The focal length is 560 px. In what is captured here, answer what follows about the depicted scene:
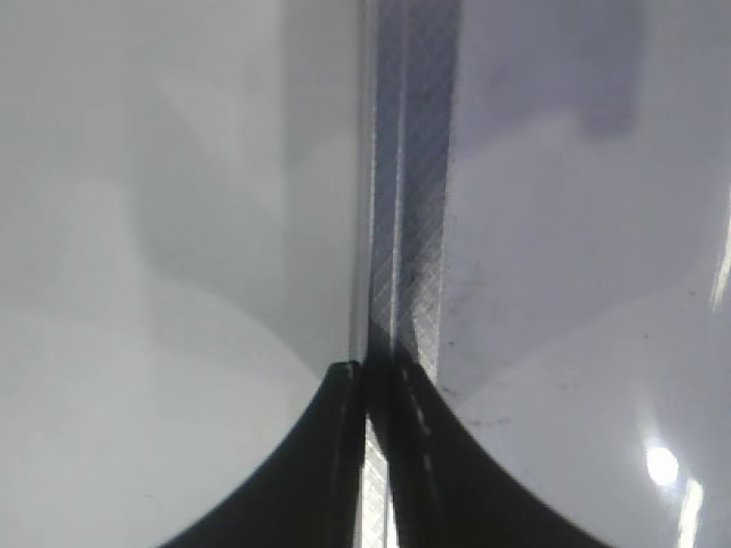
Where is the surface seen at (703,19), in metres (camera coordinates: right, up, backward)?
(0.064, 0.045, -0.107)

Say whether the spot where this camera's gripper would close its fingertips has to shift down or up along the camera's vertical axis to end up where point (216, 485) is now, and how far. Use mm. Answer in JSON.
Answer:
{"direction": "down", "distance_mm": 24}

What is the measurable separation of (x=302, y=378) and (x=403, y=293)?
36 mm

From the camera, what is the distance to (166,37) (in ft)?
0.357

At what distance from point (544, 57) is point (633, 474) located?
0.096 m

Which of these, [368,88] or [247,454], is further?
[247,454]

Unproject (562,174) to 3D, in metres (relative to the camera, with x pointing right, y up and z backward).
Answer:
(0.038, 0.016, -0.110)

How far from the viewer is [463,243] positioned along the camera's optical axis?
0.367 feet

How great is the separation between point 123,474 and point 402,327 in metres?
0.075

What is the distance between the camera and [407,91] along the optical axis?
10.4 cm

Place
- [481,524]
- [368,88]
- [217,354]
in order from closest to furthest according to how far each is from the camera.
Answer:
1. [481,524]
2. [368,88]
3. [217,354]

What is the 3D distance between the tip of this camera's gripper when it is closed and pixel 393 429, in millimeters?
20

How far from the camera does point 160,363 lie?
12.6 centimetres

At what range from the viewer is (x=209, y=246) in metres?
0.120

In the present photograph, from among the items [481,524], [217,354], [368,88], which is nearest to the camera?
[481,524]

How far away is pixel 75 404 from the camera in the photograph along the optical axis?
0.412 feet

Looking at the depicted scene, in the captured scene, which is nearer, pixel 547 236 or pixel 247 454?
pixel 547 236

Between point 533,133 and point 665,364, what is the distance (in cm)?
6.0

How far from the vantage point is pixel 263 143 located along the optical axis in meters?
0.116

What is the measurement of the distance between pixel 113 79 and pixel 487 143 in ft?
0.239

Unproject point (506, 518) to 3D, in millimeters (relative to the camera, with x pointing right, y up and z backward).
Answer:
(16, -31, -66)

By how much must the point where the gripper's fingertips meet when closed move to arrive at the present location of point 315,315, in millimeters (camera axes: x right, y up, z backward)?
(-14, 18, -8)

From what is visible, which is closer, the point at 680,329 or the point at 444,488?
the point at 444,488

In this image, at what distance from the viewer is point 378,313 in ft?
0.378

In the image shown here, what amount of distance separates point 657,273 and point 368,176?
0.064 m

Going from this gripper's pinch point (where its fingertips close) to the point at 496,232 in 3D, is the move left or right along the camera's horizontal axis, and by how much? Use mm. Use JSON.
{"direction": "right", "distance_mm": 24}

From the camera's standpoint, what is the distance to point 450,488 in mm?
73
